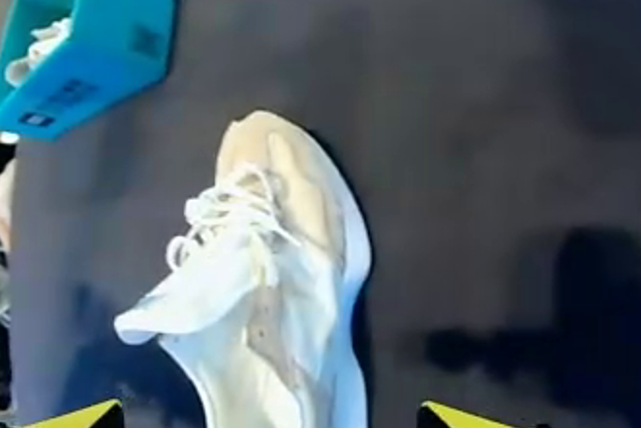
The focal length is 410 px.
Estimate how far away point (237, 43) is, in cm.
38.6
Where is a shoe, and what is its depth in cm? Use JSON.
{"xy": [252, 308], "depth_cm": 22.6}
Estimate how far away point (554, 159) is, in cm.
21.9
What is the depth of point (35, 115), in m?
0.529
